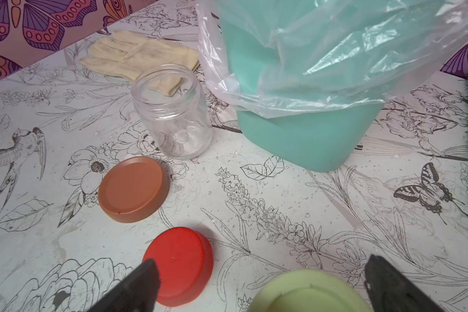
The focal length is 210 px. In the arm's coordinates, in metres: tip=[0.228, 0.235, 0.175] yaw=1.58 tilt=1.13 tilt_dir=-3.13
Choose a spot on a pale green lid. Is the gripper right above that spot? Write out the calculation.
Pale green lid: pixel (306, 308)
Where the gripper would land: (264, 283)
Offset right in the image ≈ 0.023 m
Offset up in the image ≈ -0.010 m
Image right, in the arm's axes = (cos(yaw), sin(yaw)) = (cos(1.58), sin(1.58)) = (-0.009, 1.000)
Image up, in the arm's axes = (-sin(yaw), cos(yaw)) = (-1.000, -0.009)
Move = offset right · image right + offset up · image up = 0.023 · (-0.009, 1.000) + (-0.010) · (-1.000, -0.009) = (0.010, 0.023) m
Target = tip + move = (0.228, 0.235) + (0.010, 0.023) = (0.238, 0.258) m
Distance to move = √(0.010² + 0.023²) = 0.025 m
Lined up (within 0.02 m)? 0.025 ≥ 0.02, so no
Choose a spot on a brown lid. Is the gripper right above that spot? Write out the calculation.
Brown lid: pixel (133, 189)
Where the gripper would land: (264, 283)
Offset right in the image ≈ -0.170 m
Offset up in the image ≈ 0.111 m
Image right, in the arm's axes = (cos(yaw), sin(yaw)) = (cos(1.58), sin(1.58)) = (-0.009, 1.000)
Image up, in the arm's axes = (-sin(yaw), cos(yaw)) = (-1.000, -0.009)
Move = offset right · image right + offset up · image up = -0.170 · (-0.009, 1.000) + 0.111 · (-1.000, -0.009) = (-0.109, -0.171) m
Target = tip + move = (0.228, 0.235) + (-0.109, -0.171) = (0.119, 0.064) m
Distance to move = √((-0.109)² + (-0.171)²) = 0.203 m
Lined up (within 0.02 m)? 0.203 ≥ 0.02, so no
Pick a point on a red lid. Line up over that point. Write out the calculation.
Red lid: pixel (180, 265)
Where the gripper would land: (264, 283)
Offset right in the image ≈ -0.087 m
Offset up in the image ≈ 0.028 m
Image right, in the arm's axes = (cos(yaw), sin(yaw)) = (cos(1.58), sin(1.58)) = (-0.009, 1.000)
Image up, in the arm's axes = (-sin(yaw), cos(yaw)) = (-1.000, -0.009)
Move = offset right · image right + offset up · image up = -0.087 · (-0.009, 1.000) + 0.028 · (-1.000, -0.009) = (-0.027, -0.087) m
Target = tip + move = (0.228, 0.235) + (-0.027, -0.087) = (0.201, 0.148) m
Distance to move = √((-0.027)² + (-0.087)²) = 0.091 m
Lined up before the move (within 0.02 m)? 0.091 ≥ 0.02, so no
